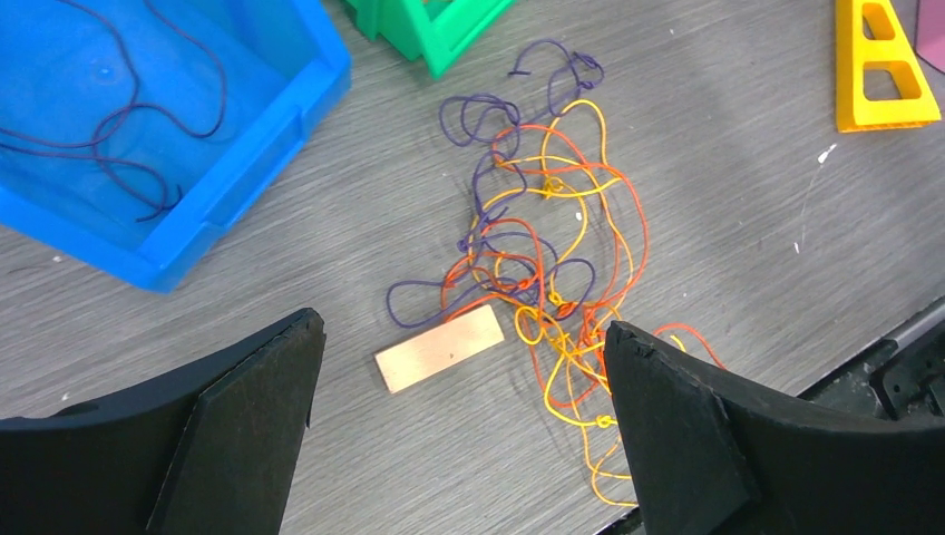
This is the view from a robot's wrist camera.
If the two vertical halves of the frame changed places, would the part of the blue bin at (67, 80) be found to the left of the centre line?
no
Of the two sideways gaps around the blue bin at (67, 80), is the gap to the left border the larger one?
no
